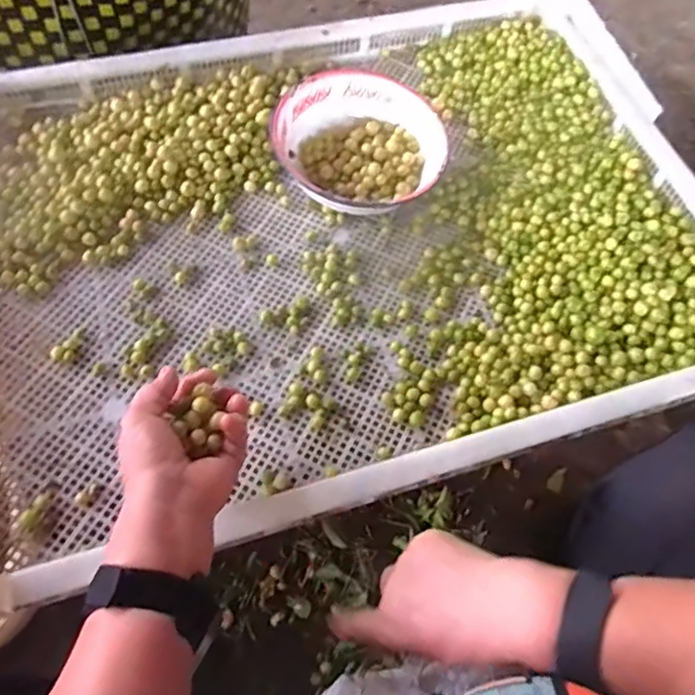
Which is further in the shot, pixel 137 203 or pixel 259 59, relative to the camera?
pixel 259 59

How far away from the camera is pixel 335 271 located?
637mm

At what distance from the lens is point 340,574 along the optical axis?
0.779m

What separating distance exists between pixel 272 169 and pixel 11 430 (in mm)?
390

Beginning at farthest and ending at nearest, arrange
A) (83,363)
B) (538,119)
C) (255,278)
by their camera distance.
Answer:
(538,119) > (255,278) > (83,363)

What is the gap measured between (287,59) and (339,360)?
42.4 cm

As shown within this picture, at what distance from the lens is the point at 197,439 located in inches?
17.78

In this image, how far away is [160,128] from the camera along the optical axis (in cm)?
68.8

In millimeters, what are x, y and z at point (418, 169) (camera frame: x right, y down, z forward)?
(82, -208, 676)

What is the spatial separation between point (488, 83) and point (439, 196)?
0.203 metres

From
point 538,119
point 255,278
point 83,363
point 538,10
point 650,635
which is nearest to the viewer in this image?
point 650,635

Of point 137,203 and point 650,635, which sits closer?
point 650,635

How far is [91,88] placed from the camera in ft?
2.356

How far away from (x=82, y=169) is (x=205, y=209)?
0.485 feet

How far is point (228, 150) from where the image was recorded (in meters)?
0.688

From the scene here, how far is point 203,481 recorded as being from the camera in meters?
0.411

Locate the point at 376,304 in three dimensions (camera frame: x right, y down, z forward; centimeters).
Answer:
(3.1, -4.6, 61.8)

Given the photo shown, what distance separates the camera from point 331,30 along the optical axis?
2.481ft

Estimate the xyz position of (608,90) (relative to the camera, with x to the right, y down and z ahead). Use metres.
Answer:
(0.333, -0.328, 0.736)

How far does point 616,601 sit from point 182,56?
2.420ft

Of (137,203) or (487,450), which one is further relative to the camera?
(137,203)

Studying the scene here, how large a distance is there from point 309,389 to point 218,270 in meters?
0.177

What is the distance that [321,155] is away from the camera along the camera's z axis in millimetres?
680
